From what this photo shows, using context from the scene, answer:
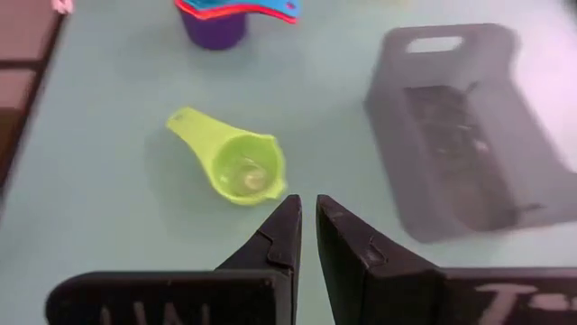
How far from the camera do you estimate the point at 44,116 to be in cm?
31.6

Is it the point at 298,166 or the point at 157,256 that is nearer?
the point at 157,256

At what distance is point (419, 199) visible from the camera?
9.47 inches

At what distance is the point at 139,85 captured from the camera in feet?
1.117

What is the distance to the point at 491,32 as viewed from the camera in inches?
11.51

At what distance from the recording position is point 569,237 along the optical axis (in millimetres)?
284

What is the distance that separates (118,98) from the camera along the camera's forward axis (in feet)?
1.086

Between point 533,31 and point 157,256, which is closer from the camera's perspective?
point 157,256

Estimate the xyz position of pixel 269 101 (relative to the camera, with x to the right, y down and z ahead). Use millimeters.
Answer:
(-21, -69, 340)

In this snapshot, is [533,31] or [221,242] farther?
[533,31]

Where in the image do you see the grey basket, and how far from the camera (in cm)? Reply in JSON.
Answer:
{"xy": [460, 126], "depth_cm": 33.7}

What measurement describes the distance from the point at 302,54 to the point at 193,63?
0.448 feet

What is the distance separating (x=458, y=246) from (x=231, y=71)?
1.016 ft

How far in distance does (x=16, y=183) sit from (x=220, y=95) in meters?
0.218

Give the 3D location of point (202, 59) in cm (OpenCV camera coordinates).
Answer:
(-10.5, -12.6, 36.3)

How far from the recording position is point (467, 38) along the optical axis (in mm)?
298

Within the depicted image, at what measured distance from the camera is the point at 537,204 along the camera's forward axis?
265mm

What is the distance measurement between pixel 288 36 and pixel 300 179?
203 millimetres
